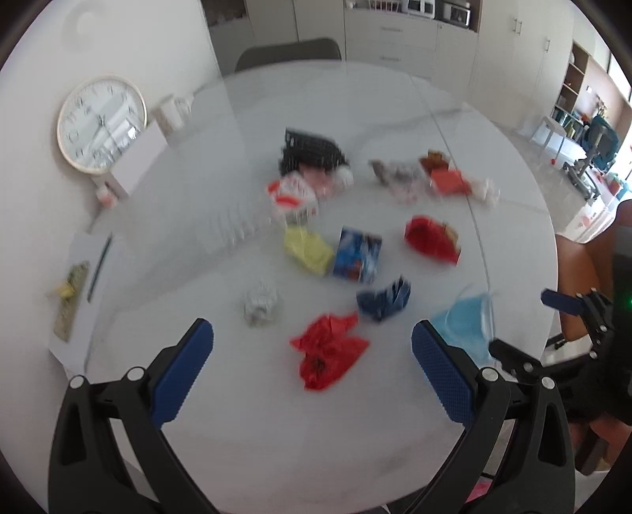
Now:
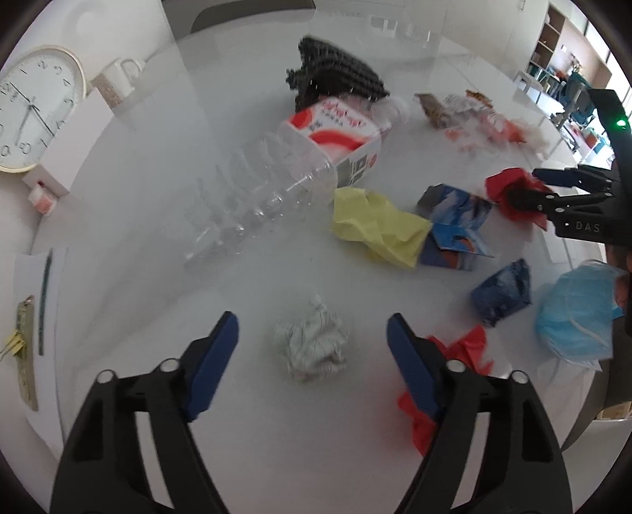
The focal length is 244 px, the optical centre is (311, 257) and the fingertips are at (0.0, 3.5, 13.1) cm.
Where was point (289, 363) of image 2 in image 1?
[244, 311]
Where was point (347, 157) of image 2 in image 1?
[292, 212]
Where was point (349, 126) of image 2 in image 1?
[298, 194]
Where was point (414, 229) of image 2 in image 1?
[322, 254]
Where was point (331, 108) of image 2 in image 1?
[291, 181]
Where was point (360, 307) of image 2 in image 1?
[289, 291]
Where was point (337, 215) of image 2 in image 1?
[285, 241]
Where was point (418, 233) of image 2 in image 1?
[323, 256]
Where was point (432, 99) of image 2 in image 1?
[380, 166]
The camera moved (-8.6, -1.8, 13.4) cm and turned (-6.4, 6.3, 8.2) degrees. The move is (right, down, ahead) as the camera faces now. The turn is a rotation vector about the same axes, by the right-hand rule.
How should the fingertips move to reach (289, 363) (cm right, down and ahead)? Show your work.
Same point in image 1: (244, 311)
Lens distortion: small
Without the rotation = (244, 311) rotated by (6.4, -6.3, -8.2) degrees = (223, 295)
Parallax in y = 295 - 363 = -68 px
Pixels from centre = 295 - 257 = 38 px
Depth = (focal length × move down - pixels from centre × move ahead) / parallax = (244 × (-1.8) - 38 × 13.4) / (-68) = (-439.2 - 509.2) / (-68) = -948.4 / (-68) = 13.9 cm
Right of the camera ≈ -1.4 cm
Down from the camera ≈ 6.5 cm
Offset = (right, down, depth) - fingertips = (-1.4, 6.5, 13.9) - (0.0, 3.5, 13.1) = (-1.4, 3.0, 0.8) cm
If I closed now, would that point be between the fingertips? no
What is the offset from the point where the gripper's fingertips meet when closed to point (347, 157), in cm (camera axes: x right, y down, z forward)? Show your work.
Same point in image 1: (292, 212)
Lens distortion: small
Without the rotation = (292, 212) rotated by (6.4, -6.3, -8.2) degrees = (255, 187)
Parallax in x = 255 - 347 = -92 px
Pixels from centre = 255 - 311 = -56 px
Depth = (focal length × move right - pixels from centre × move ahead) / parallax = (244 × (-8.6) - (-56) × 13.4) / (-92) = (-2098.4 - (-750.4)) / (-92) = -1348 / (-92) = 14.7 cm
Right of the camera ≈ 2.3 cm
Down from the camera ≈ -6.4 cm
Offset = (right, down, depth) - fingertips = (2.3, -6.4, 14.7) - (0.0, 3.5, 13.1) = (2.3, -9.9, 1.6) cm
If I closed now, would that point be between the fingertips? no
